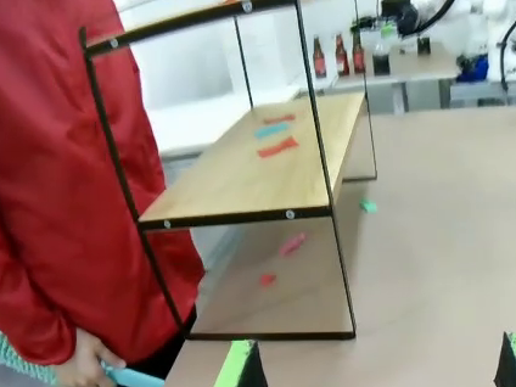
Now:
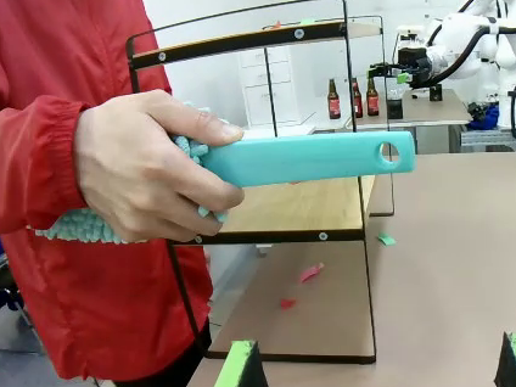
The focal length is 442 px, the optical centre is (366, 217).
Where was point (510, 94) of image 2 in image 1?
[499, 45]
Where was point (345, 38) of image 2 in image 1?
[295, 7]
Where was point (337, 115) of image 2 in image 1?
[323, 74]
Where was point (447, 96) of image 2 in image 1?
[435, 50]
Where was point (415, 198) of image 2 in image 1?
[399, 160]
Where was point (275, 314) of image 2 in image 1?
[256, 290]
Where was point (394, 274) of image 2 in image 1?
[376, 242]
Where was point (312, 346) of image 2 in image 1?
[292, 322]
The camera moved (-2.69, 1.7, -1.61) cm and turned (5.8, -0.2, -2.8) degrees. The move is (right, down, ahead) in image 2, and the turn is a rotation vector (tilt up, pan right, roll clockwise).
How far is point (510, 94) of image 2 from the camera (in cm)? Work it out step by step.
In image 1: (499, 45)
Lens distortion: too large to triangulate
Depth ≈ 198.9 cm
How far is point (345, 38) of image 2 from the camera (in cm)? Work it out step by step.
In image 1: (295, 7)
Lens distortion: too large to triangulate
Depth ≈ 33.4 cm
